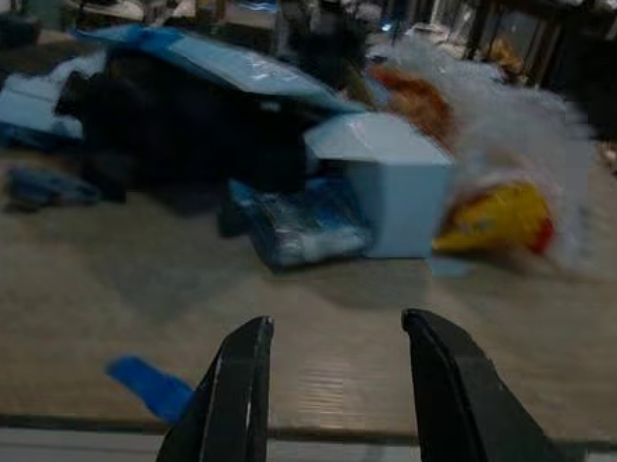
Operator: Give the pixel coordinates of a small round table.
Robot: no small round table in this image
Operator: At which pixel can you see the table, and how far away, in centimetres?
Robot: x=20, y=301, 27.9 cm
